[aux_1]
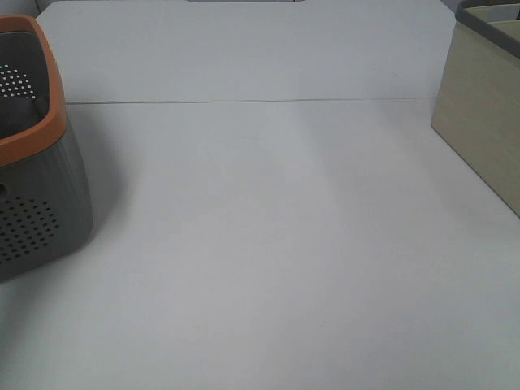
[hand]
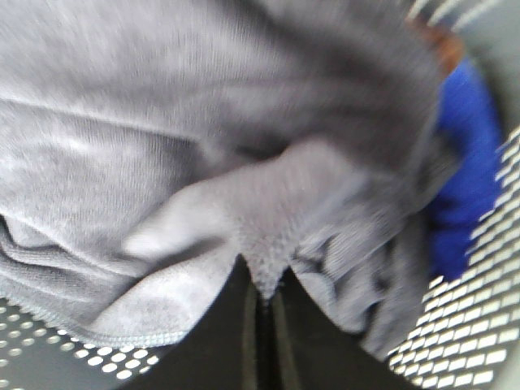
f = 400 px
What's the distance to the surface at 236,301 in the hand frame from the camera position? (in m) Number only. 0.088
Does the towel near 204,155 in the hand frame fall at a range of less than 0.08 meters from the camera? No.
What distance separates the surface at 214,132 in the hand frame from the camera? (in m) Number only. 0.193
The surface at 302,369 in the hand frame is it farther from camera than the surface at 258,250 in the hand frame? No.
